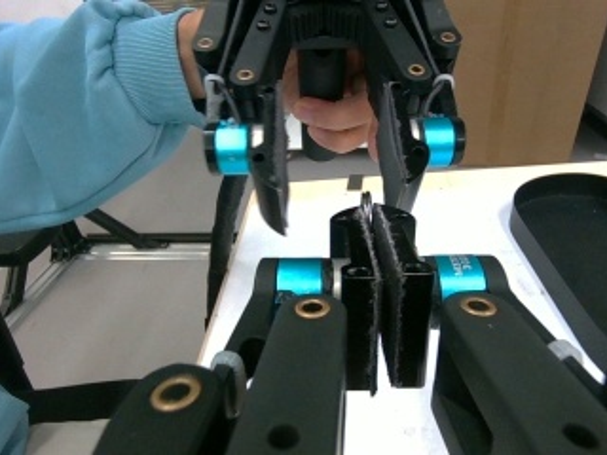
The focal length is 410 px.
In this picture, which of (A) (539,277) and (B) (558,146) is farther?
(B) (558,146)

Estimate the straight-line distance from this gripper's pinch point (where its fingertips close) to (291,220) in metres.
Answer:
0.40

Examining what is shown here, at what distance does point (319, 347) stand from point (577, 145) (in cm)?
245.0

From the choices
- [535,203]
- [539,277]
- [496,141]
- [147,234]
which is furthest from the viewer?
[496,141]

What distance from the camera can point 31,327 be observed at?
140.6cm

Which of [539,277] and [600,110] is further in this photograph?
[600,110]

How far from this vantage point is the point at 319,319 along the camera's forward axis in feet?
0.22

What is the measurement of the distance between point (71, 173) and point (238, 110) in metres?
0.22

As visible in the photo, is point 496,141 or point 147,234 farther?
point 496,141

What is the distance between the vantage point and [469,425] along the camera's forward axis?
68 mm

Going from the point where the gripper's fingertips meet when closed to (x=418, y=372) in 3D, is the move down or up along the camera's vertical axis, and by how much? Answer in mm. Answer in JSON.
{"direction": "down", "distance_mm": 25}

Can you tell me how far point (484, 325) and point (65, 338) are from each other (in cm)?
153.0

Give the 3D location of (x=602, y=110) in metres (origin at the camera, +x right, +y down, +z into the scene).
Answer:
(1.538, -0.601, 2.025)

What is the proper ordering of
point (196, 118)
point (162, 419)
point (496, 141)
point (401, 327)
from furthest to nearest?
1. point (496, 141)
2. point (196, 118)
3. point (401, 327)
4. point (162, 419)

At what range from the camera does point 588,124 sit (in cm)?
216.5

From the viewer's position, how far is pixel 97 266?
166.2cm

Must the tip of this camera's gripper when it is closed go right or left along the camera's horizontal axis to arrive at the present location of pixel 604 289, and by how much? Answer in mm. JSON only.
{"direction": "right", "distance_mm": 251}

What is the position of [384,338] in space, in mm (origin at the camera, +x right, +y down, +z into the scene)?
(18, 25, 92)

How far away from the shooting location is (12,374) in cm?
66.2

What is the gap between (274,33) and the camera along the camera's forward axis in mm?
152

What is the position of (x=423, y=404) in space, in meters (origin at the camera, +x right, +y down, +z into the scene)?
(0.084, 0.124, 0.284)

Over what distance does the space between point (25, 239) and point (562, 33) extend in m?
1.94

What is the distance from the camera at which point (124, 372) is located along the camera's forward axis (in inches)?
46.96

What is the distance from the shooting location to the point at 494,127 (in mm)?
1870

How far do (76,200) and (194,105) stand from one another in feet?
0.38

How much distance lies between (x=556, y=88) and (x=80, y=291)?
210.6 centimetres

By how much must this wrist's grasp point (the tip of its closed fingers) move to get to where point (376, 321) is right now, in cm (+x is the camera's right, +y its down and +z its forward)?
(0.0, 1.3, -2.6)
